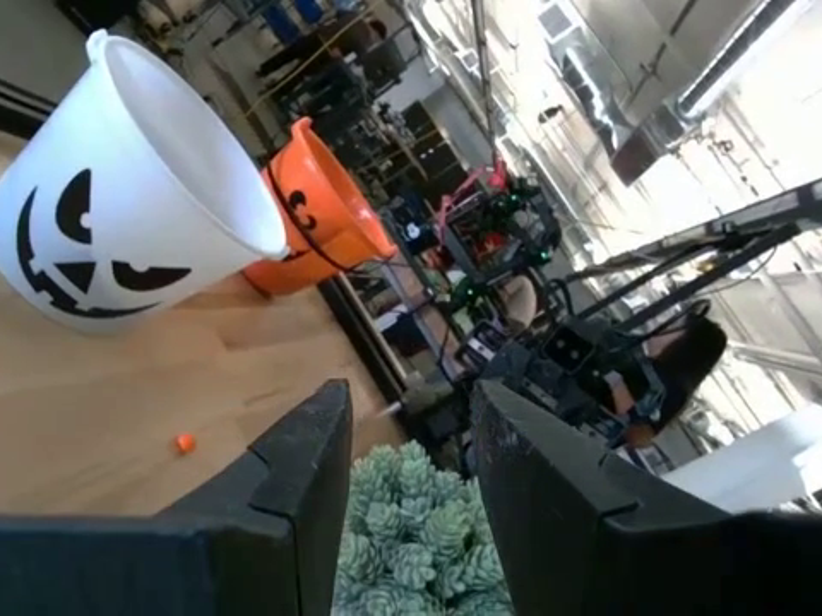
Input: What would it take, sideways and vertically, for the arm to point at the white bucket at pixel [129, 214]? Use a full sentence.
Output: Aiming the tool tip at the white bucket without moving forward requires 127 millimeters to the left and 8 millimeters up.
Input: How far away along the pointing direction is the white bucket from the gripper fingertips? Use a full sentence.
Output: Along the gripper's pointing direction, the white bucket lies ahead of the fingertips by 173 millimeters.
